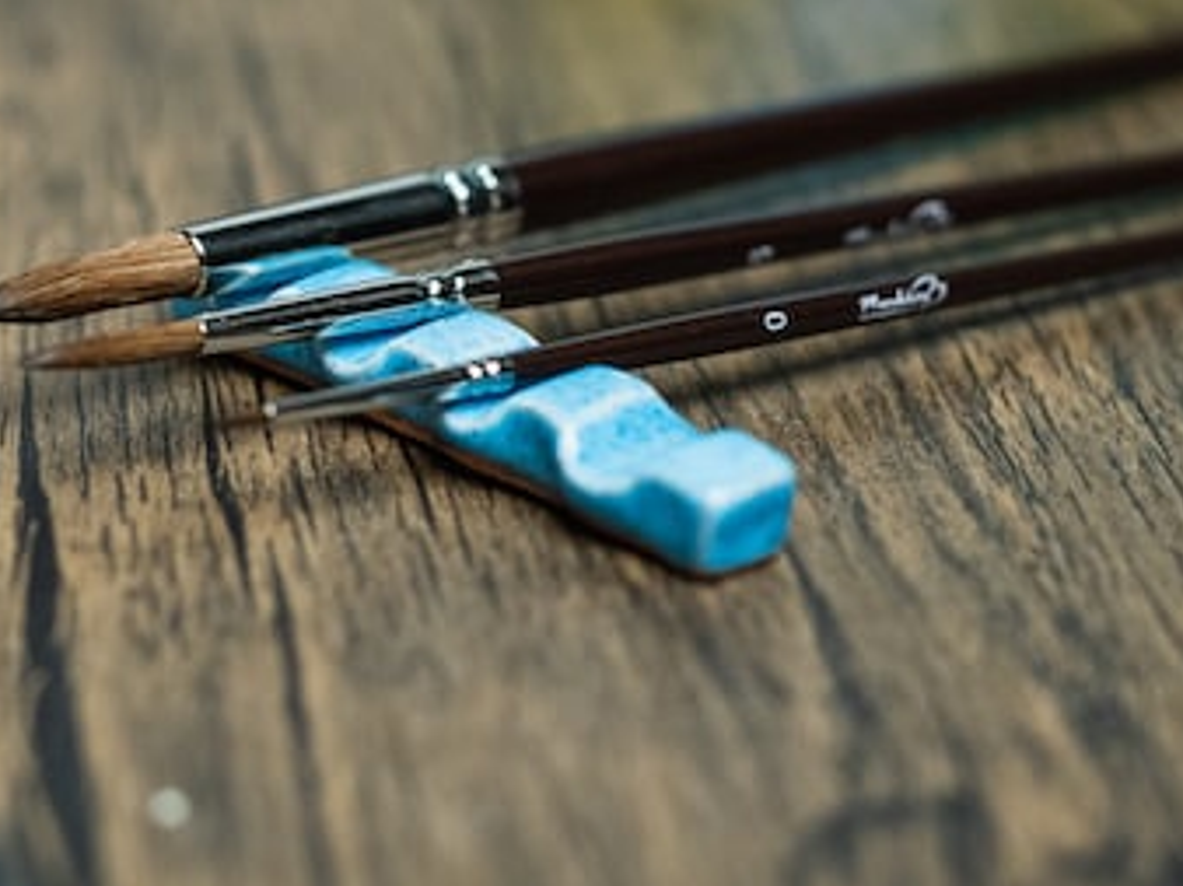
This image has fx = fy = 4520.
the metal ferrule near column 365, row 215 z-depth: 19.3 inches
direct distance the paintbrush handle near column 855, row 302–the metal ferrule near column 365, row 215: 2.1 inches
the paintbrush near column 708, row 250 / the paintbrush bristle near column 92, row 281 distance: 2.8 inches
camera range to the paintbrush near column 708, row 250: 19.5 inches
